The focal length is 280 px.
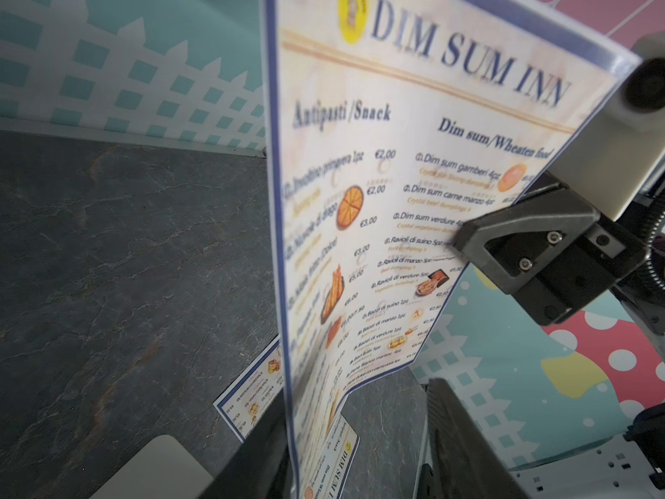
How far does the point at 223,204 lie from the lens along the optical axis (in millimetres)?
531

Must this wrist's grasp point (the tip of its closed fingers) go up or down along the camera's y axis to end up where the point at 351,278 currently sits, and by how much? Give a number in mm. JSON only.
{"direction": "up", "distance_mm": 37}

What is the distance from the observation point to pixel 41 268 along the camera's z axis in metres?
0.30

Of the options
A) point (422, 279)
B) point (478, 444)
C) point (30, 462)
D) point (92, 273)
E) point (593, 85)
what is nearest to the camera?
point (478, 444)

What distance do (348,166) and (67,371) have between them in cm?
33.0

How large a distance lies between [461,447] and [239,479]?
0.05m

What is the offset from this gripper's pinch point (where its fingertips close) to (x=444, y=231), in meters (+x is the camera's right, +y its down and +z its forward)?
(0.045, -0.056, 0.035)

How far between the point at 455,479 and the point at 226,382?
0.35 m

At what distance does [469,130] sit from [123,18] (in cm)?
45.2

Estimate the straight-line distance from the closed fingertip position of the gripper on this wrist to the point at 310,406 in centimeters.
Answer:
2.1

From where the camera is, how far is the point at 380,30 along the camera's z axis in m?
0.06

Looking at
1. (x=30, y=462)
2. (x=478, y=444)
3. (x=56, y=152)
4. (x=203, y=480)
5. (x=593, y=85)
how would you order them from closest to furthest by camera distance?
1. (x=478, y=444)
2. (x=593, y=85)
3. (x=30, y=462)
4. (x=203, y=480)
5. (x=56, y=152)

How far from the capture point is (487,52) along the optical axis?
0.07m

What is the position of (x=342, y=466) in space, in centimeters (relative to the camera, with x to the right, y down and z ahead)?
(1.7, 29.7, 41.7)

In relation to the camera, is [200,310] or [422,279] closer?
[422,279]

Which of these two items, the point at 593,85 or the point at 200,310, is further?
the point at 200,310

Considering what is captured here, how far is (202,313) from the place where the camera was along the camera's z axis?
0.39 metres

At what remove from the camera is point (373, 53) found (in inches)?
2.61

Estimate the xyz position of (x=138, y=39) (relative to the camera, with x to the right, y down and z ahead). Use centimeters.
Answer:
(-24.9, -25.5, 38.1)

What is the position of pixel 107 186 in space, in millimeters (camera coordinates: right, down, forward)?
(-290, -78, 391)

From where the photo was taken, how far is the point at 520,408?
0.65 m

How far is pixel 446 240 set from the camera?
136 mm

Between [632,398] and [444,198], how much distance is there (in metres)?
0.80

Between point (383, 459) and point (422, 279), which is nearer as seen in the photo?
point (422, 279)

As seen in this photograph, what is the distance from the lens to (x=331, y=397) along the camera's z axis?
0.486 ft

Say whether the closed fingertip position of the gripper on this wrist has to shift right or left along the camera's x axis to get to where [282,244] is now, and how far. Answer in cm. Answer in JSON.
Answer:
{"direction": "left", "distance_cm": 2.1}

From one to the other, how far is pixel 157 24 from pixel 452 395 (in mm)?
507
